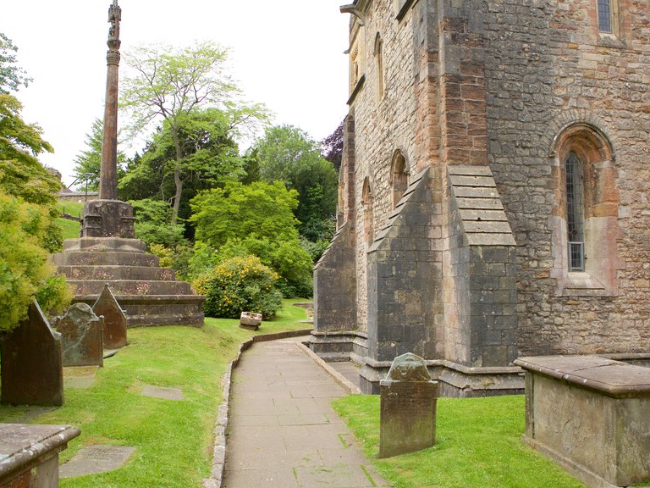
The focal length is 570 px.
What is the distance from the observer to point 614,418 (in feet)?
14.6

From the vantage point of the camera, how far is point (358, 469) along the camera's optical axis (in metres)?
5.92

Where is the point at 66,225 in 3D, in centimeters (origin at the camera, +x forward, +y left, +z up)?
(3876, 1731, 122)

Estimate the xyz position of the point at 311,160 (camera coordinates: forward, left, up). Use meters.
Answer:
(51.96, 1.26, 7.58)

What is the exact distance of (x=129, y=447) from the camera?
224 inches

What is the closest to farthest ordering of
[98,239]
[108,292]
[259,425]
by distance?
[259,425]
[108,292]
[98,239]

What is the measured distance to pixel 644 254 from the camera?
425 inches

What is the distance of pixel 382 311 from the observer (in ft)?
31.8

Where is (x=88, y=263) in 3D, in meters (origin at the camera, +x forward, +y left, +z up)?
(14.63, 5.98, -0.48)

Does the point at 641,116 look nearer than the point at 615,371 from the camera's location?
No

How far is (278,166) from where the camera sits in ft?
168

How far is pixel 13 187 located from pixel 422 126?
1178cm

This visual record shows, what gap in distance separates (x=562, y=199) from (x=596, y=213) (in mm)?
880

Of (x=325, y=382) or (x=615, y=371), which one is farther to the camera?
(x=325, y=382)

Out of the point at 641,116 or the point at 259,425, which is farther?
the point at 641,116

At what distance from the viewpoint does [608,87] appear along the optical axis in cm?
1091

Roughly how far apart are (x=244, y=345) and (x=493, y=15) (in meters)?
11.1

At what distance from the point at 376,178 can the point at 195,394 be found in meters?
7.54

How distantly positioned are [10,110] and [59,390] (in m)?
14.2

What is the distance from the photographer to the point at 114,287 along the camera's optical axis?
14.0 meters

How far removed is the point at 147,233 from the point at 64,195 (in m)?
32.0

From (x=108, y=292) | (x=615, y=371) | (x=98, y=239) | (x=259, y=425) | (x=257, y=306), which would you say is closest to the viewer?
(x=615, y=371)

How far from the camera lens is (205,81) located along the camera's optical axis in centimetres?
3673
